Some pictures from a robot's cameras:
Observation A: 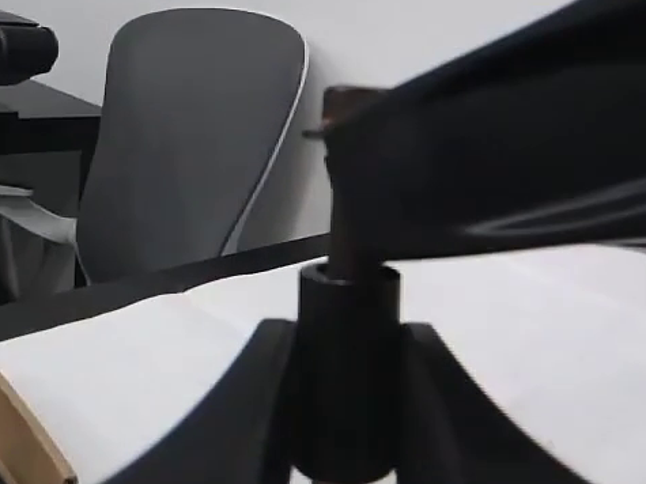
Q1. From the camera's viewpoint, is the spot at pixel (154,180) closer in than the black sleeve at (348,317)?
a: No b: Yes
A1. a

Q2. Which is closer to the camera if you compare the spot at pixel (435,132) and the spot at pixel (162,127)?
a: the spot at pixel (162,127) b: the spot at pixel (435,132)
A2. b

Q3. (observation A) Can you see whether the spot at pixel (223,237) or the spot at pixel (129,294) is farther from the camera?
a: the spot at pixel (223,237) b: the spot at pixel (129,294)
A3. a

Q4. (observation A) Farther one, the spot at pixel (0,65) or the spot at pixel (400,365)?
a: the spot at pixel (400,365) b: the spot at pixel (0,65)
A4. b

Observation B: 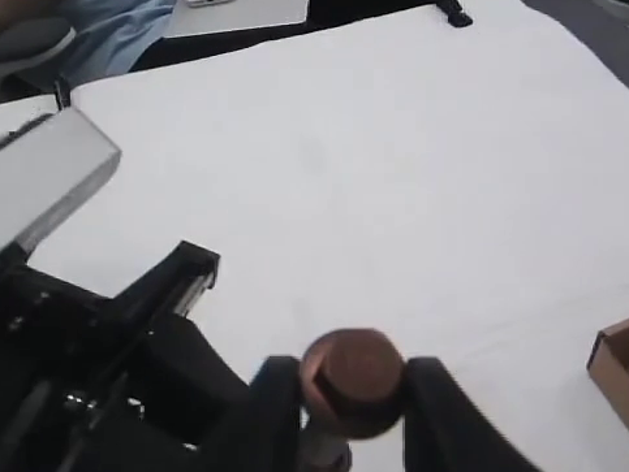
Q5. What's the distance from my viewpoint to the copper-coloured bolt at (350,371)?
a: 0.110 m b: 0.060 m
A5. a

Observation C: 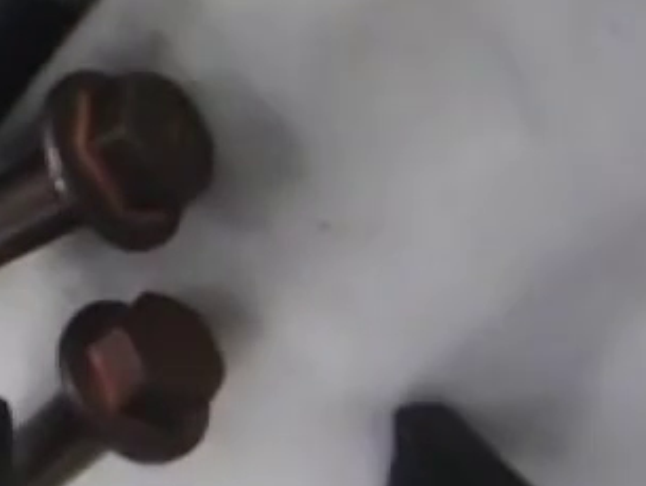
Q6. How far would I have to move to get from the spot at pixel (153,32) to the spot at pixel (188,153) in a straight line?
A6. 0.014 m

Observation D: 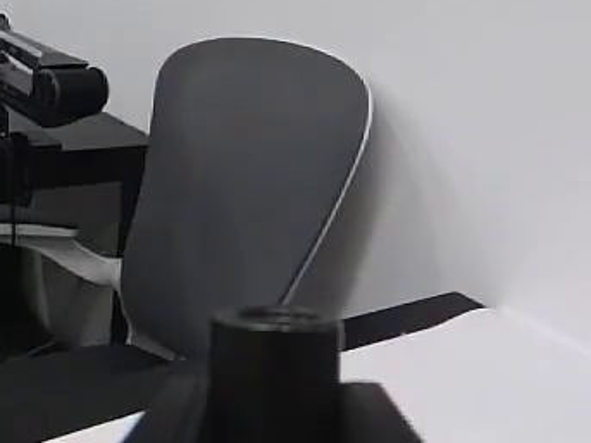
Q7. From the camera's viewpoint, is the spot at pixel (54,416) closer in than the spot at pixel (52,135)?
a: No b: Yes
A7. b

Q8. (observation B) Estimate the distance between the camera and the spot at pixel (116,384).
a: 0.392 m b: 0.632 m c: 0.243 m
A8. c

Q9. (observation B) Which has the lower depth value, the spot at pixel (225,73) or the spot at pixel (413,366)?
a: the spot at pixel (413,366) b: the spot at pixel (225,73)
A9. a

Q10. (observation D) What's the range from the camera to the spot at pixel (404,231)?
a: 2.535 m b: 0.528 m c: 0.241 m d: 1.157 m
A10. d

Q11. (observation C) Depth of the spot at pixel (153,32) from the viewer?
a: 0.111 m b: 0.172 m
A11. a

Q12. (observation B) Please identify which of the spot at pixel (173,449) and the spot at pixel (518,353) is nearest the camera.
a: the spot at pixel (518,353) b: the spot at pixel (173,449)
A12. b

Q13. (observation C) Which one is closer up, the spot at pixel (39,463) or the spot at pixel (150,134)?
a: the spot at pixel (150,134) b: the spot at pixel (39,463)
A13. a

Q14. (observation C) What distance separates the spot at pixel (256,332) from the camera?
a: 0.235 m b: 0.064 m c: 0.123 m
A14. c

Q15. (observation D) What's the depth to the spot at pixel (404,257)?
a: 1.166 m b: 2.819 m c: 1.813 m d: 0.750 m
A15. a

